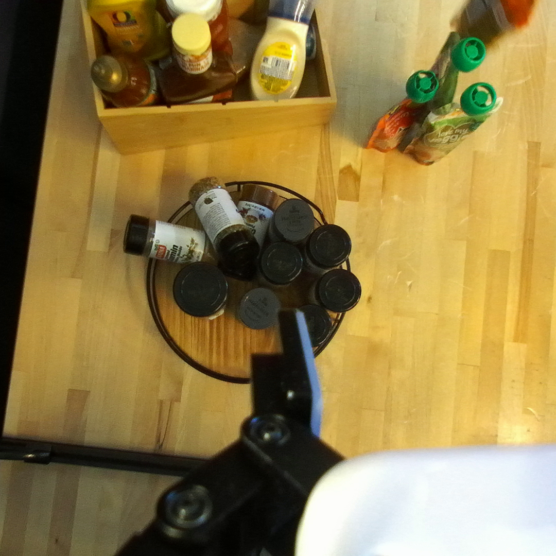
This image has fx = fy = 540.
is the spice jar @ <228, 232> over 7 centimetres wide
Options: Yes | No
No
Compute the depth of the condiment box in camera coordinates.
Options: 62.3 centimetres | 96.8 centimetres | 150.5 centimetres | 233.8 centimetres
62.3 centimetres
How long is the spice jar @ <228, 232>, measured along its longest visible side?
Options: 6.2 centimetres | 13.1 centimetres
13.1 centimetres
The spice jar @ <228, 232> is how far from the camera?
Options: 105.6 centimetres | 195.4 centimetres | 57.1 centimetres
57.1 centimetres
